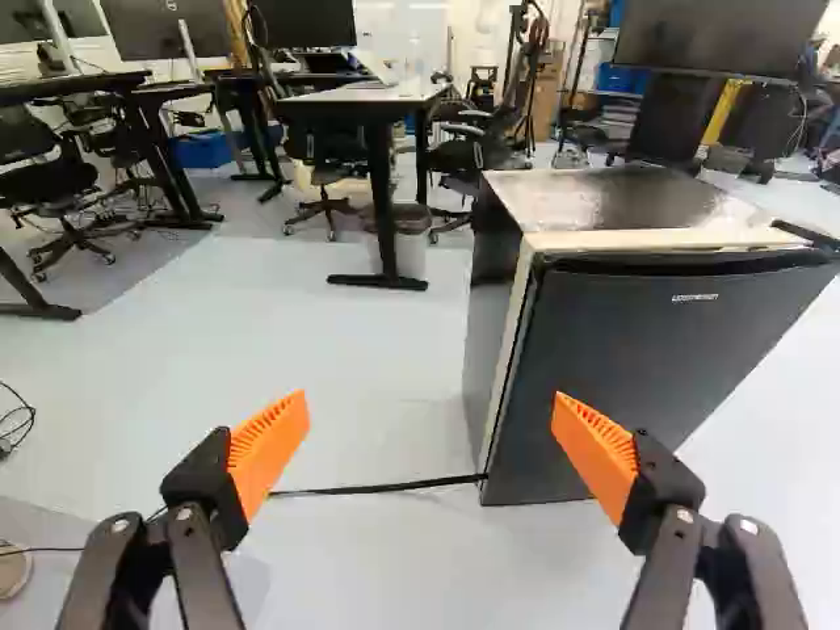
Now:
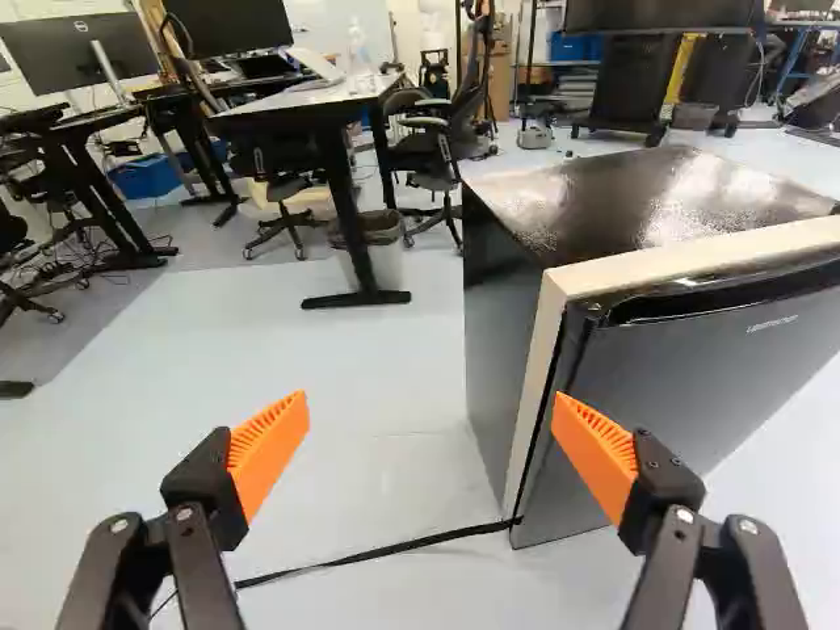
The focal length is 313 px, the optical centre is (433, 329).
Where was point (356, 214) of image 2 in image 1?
[389, 205]
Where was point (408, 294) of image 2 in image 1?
[425, 283]
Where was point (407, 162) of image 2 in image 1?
[443, 164]
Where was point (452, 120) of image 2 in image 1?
[488, 131]
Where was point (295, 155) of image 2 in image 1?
[343, 146]
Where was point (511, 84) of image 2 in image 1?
[555, 107]
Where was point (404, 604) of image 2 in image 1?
[380, 535]
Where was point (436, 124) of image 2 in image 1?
[473, 132]
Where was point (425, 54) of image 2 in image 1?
[476, 69]
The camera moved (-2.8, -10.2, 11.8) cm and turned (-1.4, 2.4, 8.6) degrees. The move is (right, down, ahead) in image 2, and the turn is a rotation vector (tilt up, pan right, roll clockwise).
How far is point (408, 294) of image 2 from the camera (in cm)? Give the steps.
Match in image 1: (425, 283)
Lens distortion: small
With the camera's turn undone = (425, 283) rotated by (1.4, -2.4, -8.6) degrees = (404, 278)
Shift in y = 278 − 294 = -16 px
Pixels from centre = 278 − 329 = -51 px
Depth = (focal length × move down − pixels from centre × move ahead) / shift = (313 × (-10.2) − (-51) × 11.8) / (-16) = (-3192.6 − (-601.8)) / (-16) = -2590.8 / (-16) = 161.9 cm
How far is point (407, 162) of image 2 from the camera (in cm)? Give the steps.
Match in image 1: (443, 164)
Lens distortion: small
With the camera's turn undone = (443, 164) rotated by (1.4, -2.4, -8.6) degrees = (404, 155)
Shift in y = 155 − 162 = -7 px, too small to triangulate
Depth ≈ 175.0 cm
